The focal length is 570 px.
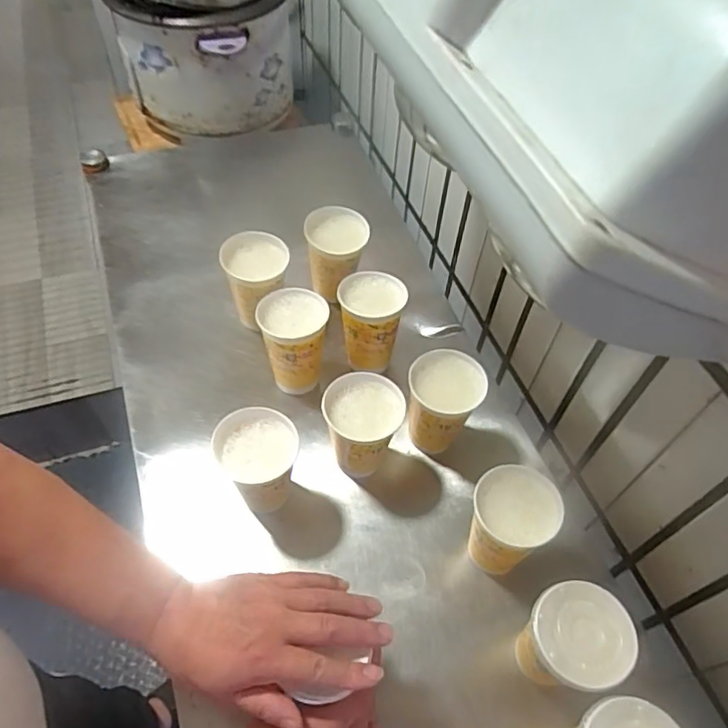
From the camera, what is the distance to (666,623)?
549mm

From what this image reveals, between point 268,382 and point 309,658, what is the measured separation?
14.35 inches

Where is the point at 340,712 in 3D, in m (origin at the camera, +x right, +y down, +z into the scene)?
(-0.017, 0.259, 0.393)

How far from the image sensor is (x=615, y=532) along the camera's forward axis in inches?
23.70

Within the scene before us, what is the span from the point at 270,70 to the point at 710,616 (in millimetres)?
994

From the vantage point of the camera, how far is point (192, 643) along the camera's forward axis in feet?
1.196

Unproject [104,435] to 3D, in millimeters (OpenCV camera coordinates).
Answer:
(-627, 181, 1360)

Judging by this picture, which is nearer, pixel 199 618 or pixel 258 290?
pixel 199 618

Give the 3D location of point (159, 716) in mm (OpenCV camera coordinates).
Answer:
(-389, 675, 1012)

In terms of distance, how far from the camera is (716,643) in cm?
49.2

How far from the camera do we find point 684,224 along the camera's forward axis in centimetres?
24.5

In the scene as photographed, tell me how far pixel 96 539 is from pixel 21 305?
127.3 centimetres

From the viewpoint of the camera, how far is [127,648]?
1165 millimetres

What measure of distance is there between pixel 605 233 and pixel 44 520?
0.359 meters

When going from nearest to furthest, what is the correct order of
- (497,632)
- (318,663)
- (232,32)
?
(318,663)
(497,632)
(232,32)

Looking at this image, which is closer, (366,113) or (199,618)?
(199,618)

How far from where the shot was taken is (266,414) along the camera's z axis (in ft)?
1.743

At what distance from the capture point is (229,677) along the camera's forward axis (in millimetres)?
357

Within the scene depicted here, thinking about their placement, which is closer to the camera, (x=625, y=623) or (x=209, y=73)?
(x=625, y=623)

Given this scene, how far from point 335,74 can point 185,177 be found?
1.392 ft

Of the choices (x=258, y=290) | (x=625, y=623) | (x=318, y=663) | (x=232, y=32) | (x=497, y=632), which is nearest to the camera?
(x=318, y=663)

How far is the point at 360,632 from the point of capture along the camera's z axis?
15.25 inches

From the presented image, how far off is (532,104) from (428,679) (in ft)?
1.480
